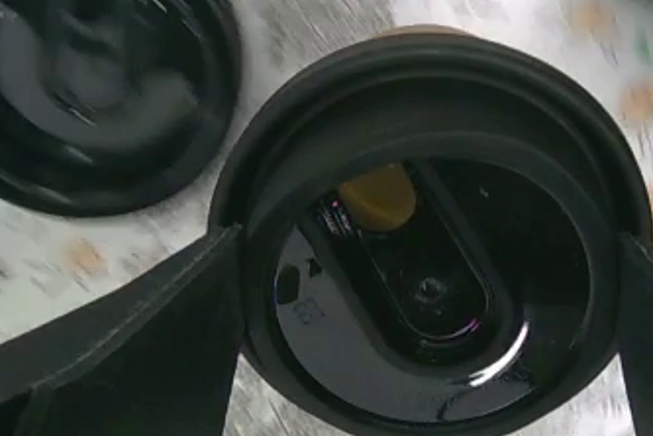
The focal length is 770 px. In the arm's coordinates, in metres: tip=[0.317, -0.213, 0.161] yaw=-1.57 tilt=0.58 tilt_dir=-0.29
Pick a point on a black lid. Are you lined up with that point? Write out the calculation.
Black lid: pixel (81, 54)
Where the gripper would land: (429, 249)
Error right in the picture ≈ -0.087 m
Error up in the picture ≈ 0.021 m
Picture right, in the arm's axes = (cos(yaw), sin(yaw)) = (cos(-1.57), sin(-1.57)) = (0.001, -1.000)
Picture up, in the arm's axes = (-sin(yaw), cos(yaw)) = (1.000, 0.001)
Move = error right × picture right + error up × picture up = -0.087 × (0.001, -1.000) + 0.021 × (1.000, 0.001) = (0.021, 0.087) m
New position = tip + move = (0.317, -0.213) + (0.021, 0.087) = (0.338, -0.126) m
Length of the move = √(0.021² + 0.087²) = 0.089 m
Lined up (within 0.02 m)? 0.089 ≥ 0.02, so no
